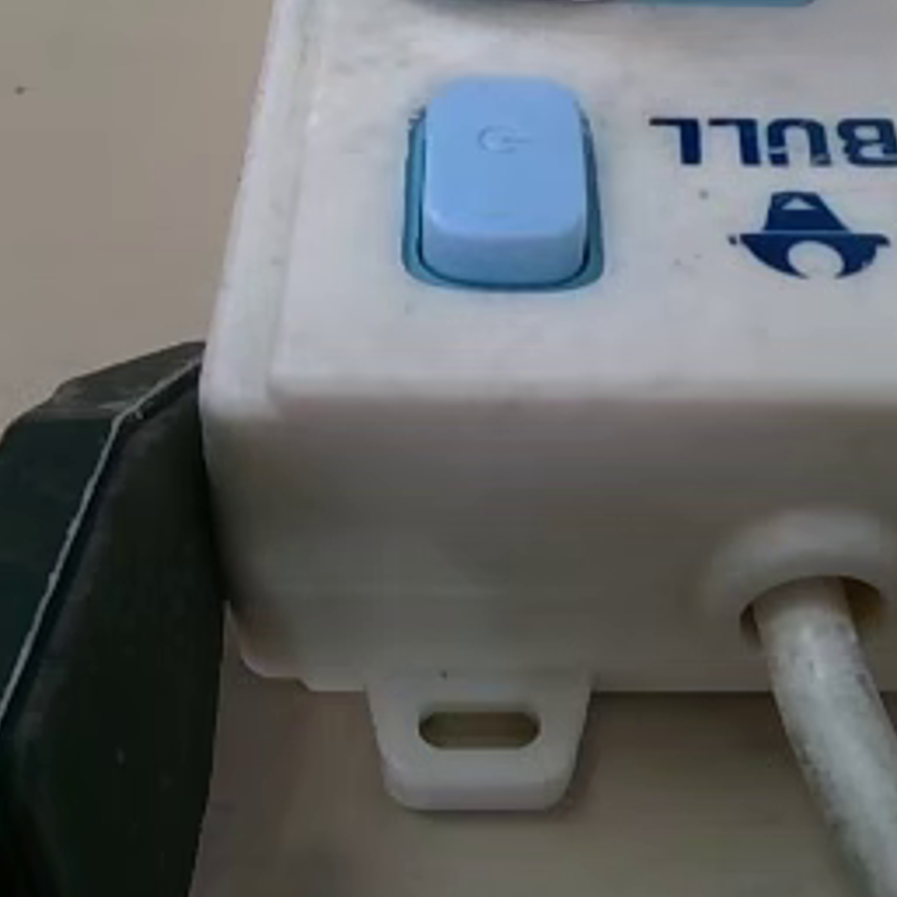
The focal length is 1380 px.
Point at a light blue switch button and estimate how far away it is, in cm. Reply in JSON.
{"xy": [493, 193], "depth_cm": 8.4}
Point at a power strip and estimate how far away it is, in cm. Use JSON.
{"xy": [650, 322], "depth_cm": 8.2}
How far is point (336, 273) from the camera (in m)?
0.08
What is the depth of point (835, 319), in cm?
8.3
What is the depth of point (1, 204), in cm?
12.6
